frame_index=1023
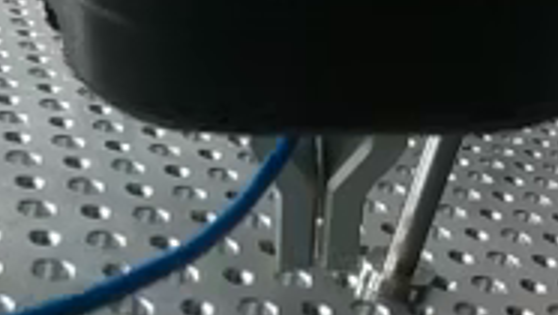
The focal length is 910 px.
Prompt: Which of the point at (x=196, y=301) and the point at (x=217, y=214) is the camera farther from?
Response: The point at (x=217, y=214).

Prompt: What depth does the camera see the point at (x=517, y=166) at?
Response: About 341 mm.

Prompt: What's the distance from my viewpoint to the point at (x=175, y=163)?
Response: About 260 mm.

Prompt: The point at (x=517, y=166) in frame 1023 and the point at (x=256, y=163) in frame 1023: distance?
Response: About 115 mm.

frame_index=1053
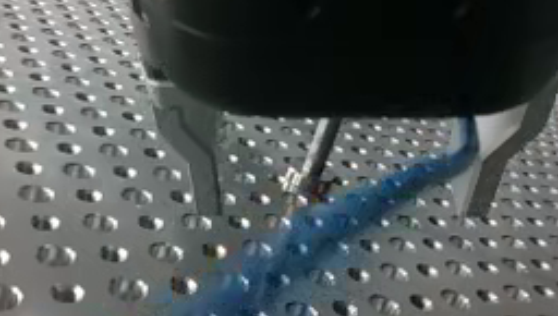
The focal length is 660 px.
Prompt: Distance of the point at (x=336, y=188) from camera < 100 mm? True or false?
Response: False.

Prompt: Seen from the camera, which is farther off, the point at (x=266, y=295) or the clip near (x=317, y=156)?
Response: The clip near (x=317, y=156).

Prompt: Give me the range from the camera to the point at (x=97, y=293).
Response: About 155 mm.

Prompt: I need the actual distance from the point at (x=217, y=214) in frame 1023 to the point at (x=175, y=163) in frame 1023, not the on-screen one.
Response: About 31 mm.

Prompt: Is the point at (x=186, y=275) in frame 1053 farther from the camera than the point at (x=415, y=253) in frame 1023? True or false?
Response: False.

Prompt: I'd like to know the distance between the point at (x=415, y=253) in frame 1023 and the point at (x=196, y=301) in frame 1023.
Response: About 57 mm.

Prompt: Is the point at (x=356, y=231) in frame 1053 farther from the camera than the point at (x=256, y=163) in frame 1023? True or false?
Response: False.

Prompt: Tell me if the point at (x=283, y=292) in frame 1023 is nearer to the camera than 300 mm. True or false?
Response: True.

